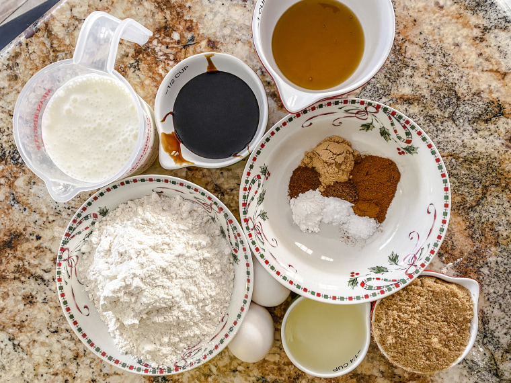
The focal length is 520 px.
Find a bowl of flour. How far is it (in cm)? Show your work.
Pixel: (154, 275)
Endpoints: (120, 181), (189, 369)
Size in pixels = sqrt((189 - 120)^2 + (369 - 181)^2) = 200 px
Actual size: about 18.0 cm
Depth = focal length * actual size / size in pixels = 520 * 18.0 / 200 = 46.8 cm
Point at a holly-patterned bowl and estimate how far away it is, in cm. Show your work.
Pixel: (326, 247)
Endpoints: (241, 223), (449, 187)
Size in pixels = sqrt((449 - 241)^2 + (223 - 187)^2) = 211 px
Actual size: about 19.3 cm
Depth = focal length * actual size / size in pixels = 520 * 19.3 / 211 = 47.6 cm
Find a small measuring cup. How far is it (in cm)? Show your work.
Pixel: (65, 71)
Endpoints: (49, 192), (116, 17)
Size in pixels = sqrt((116 - 49)^2 + (192 - 17)^2) = 187 px
Actual size: about 15.7 cm
Depth = focal length * actual size / size in pixels = 520 * 15.7 / 187 = 43.7 cm
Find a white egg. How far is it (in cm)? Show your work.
Pixel: (253, 335)
Endpoints: (244, 361), (263, 308)
Size in pixels = sqrt((263 - 244)^2 + (361 - 308)^2) = 56 px
Actual size: about 5.2 cm
Depth = focal length * actual size / size in pixels = 520 * 5.2 / 56 = 48.3 cm
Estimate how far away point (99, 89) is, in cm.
43.6
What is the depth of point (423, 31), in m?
0.472
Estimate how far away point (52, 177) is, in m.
0.439
